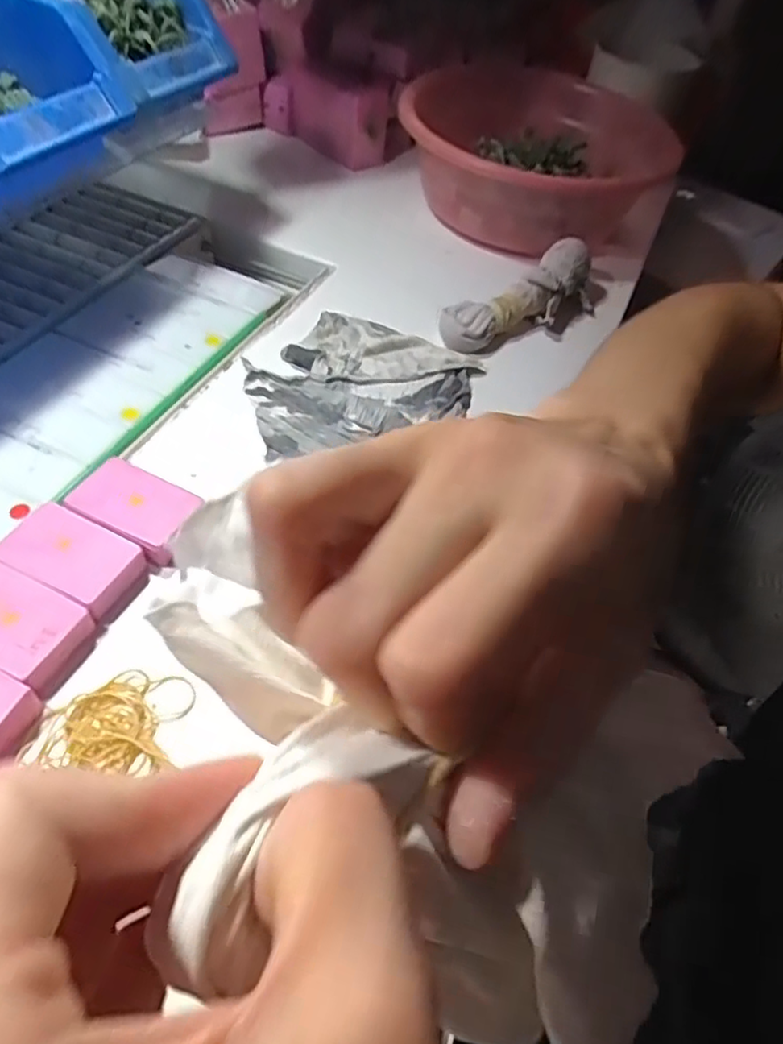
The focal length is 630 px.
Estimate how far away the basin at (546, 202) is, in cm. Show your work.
Edges: (405, 89), (674, 177)
True size ≈ 27.3 cm
Size in the image = √((674 − 405)² + (177 − 89)²) = 283 px
Depth = focal length × true size / size in the image = 630 × 27.3 / 283 = 60.8 cm
